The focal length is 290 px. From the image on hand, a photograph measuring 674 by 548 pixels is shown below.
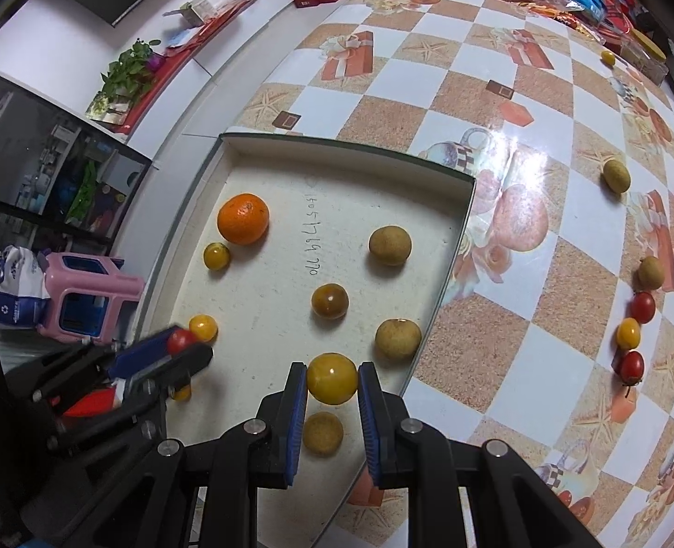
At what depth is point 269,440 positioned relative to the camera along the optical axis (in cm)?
7.0

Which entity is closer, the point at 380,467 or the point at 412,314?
the point at 380,467

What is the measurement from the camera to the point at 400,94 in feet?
0.708

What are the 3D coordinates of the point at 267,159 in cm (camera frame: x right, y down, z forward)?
(-6.0, -10.1, 23.1)

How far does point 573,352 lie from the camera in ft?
0.445

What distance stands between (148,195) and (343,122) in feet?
4.482

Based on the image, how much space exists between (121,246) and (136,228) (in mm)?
147

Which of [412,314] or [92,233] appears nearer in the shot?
[412,314]

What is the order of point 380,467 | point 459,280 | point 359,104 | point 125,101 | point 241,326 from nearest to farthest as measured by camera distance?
point 380,467 → point 459,280 → point 241,326 → point 359,104 → point 125,101

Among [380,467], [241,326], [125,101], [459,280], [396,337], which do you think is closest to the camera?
[380,467]

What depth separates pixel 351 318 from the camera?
0.596ft

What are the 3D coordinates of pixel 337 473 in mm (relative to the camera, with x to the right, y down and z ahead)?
(1, 136, 161)

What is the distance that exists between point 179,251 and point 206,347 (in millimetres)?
112

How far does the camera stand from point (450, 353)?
163mm

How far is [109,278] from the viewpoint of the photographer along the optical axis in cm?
89.1

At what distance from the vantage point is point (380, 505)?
14.9 cm

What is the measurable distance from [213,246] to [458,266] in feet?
0.577

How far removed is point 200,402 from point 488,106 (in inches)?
13.73

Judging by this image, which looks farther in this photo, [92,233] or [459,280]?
[92,233]

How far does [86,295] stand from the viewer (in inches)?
36.86

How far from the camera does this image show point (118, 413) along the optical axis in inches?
3.49

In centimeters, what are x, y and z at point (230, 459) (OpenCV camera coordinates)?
(-2.8, 4.7, 5.9)

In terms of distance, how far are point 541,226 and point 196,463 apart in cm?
22.4
